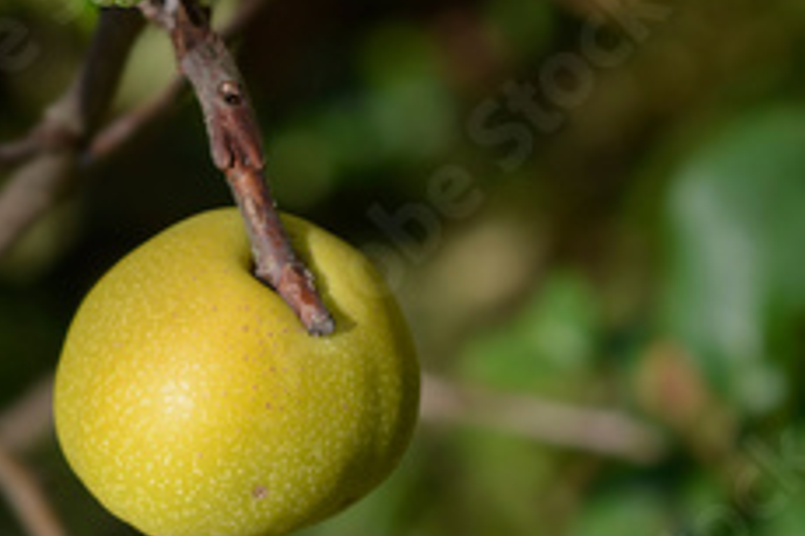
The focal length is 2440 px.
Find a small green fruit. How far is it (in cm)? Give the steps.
Location: (232, 387)
Edges: (57, 401), (418, 373)
Span in the image = √((418 − 57)² + (401 − 373)²) = 362 px
True span ≈ 3.8 cm
Depth = focal length × true span ÷ span in the image = 2440 × 3.8 ÷ 362 = 25.6 cm
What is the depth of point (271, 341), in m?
0.253
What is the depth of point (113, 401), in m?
0.256
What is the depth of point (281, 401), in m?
0.252
